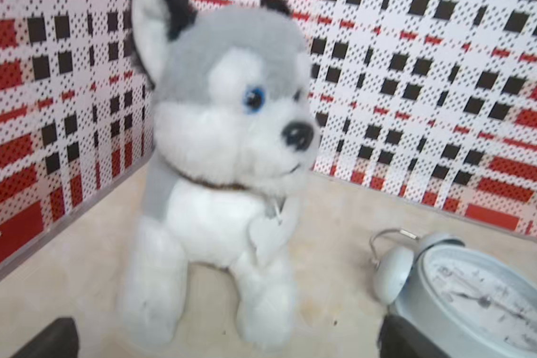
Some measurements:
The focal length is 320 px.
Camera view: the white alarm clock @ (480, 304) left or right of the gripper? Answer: Right
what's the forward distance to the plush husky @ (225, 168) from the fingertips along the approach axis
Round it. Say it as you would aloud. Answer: Four inches
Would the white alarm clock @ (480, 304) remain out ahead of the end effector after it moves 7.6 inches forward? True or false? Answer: False
